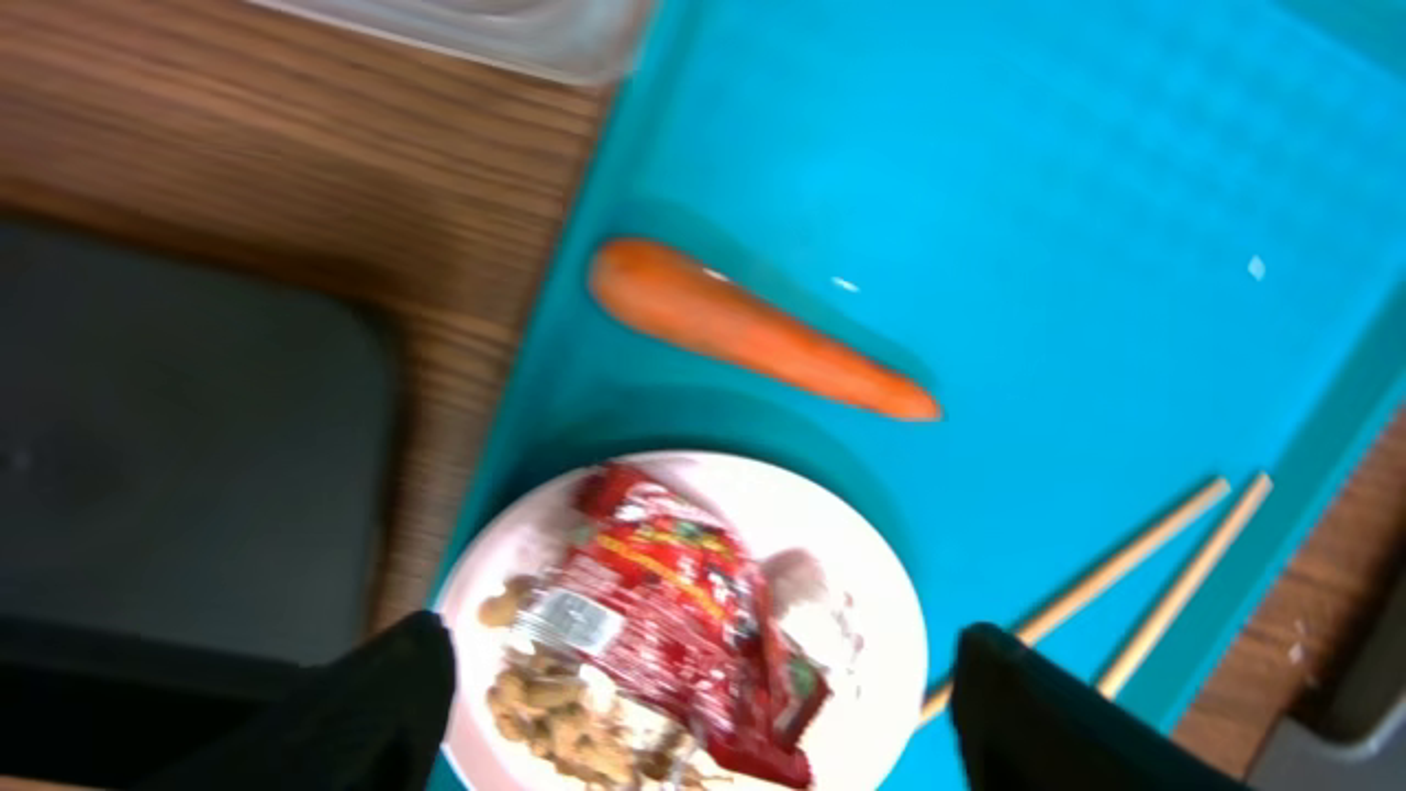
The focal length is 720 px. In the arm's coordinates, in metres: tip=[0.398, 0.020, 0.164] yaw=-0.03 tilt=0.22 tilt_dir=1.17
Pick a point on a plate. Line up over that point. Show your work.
Plate: pixel (794, 519)
Where the gripper would land: (665, 376)
Gap right in the image ~ 0.046 m
Gap up in the image ~ -0.050 m
Image right, in the arm's axes = (cos(yaw), sin(yaw)) = (cos(-0.03), sin(-0.03)) = (1.000, -0.030)
Image up, in the arm's axes = (-sin(yaw), cos(yaw)) = (0.030, 1.000)
Move = gap right * image right + gap up * image up = 0.046 * (1.000, -0.030) + (-0.050) * (0.030, 1.000) = (0.044, -0.051) m
Goal = tip + move = (0.398, 0.020) + (0.044, -0.051) = (0.442, -0.031) m
Distance to move = sqrt(0.044**2 + (-0.051)**2) = 0.067 m
Already lined up (within 0.02 m)? 0.067 >= 0.02, so no
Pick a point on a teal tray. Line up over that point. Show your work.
Teal tray: pixel (1062, 198)
Where the gripper would land: (665, 376)
Gap right in the image ~ 0.138 m
Gap up in the image ~ 0.063 m
Image right, in the arm's axes = (cos(yaw), sin(yaw)) = (cos(-0.03), sin(-0.03)) = (1.000, -0.030)
Image up, in the arm's axes = (-sin(yaw), cos(yaw)) = (0.030, 1.000)
Move = gap right * image right + gap up * image up = 0.138 * (1.000, -0.030) + 0.063 * (0.030, 1.000) = (0.140, 0.059) m
Goal = tip + move = (0.398, 0.020) + (0.140, 0.059) = (0.538, 0.079) m
Distance to move = sqrt(0.140**2 + 0.059**2) = 0.152 m
Already lined up (within 0.02 m)? 0.152 >= 0.02, so no
